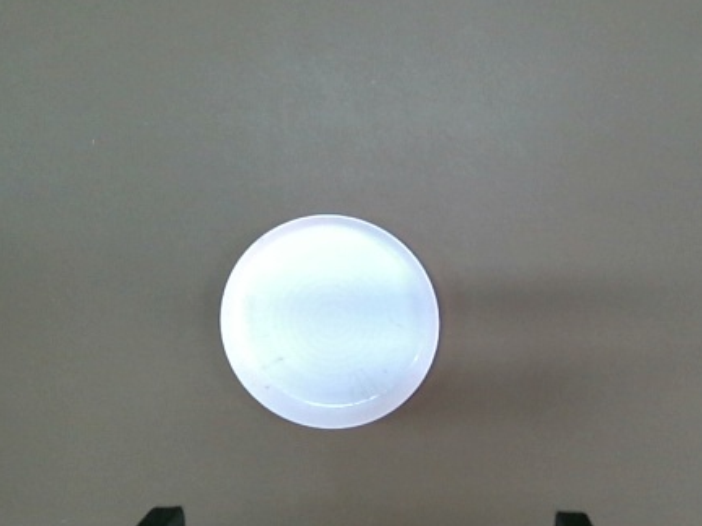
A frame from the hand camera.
How far is it from the white plate near x=330, y=323 over to the point at x=320, y=388? No need to be exact.
Answer: 6 cm
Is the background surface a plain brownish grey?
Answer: Yes, it is.
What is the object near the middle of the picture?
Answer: It is a round white plate.
depth from camera for the point at x=441, y=494
No need to be exact.
Answer: 56 cm
From where this photo was taken, how far away is the white plate near x=330, y=323? No need to be exact.
Answer: 55 cm
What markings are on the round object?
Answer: It has faint concentric rings and a few small scuff marks.
